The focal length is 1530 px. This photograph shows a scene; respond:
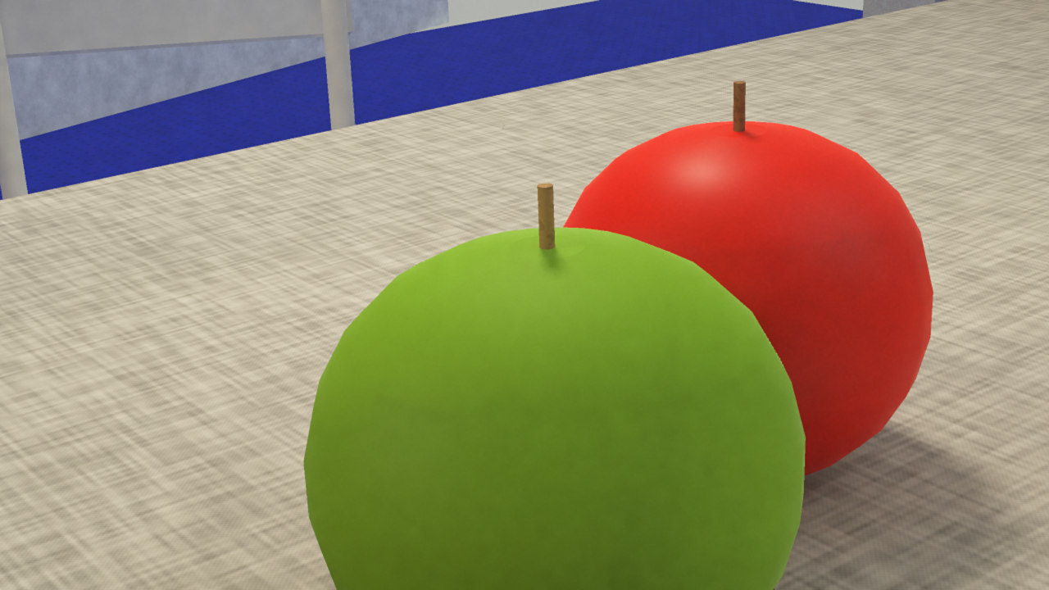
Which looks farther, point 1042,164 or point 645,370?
point 1042,164

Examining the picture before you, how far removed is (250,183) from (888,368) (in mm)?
325

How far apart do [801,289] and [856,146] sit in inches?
12.30

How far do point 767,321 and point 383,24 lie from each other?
5.200 metres

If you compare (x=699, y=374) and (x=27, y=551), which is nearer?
(x=699, y=374)

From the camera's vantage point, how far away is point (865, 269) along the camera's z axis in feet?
0.976

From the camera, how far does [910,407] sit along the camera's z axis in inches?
14.45

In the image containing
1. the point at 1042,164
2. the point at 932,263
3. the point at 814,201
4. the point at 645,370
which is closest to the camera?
the point at 645,370

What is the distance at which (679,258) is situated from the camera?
25.3cm

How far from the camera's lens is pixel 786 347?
0.293m

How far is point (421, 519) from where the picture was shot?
22.1 cm

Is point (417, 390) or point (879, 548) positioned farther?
point (879, 548)

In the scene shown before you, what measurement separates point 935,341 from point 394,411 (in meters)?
0.220

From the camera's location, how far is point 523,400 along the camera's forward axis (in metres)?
0.218

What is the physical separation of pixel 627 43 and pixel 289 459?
16.129 feet

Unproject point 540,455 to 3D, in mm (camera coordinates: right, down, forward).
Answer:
(2, 23, 216)

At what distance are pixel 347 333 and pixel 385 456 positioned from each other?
0.101ft

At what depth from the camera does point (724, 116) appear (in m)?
0.641

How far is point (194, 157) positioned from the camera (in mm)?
3975

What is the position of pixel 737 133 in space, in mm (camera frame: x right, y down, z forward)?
(44, -33, 317)

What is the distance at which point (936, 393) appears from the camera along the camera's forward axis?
374 millimetres

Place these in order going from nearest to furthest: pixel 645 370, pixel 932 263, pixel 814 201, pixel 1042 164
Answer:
pixel 645 370 < pixel 814 201 < pixel 932 263 < pixel 1042 164

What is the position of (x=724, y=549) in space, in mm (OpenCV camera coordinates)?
(29, 37, 225)
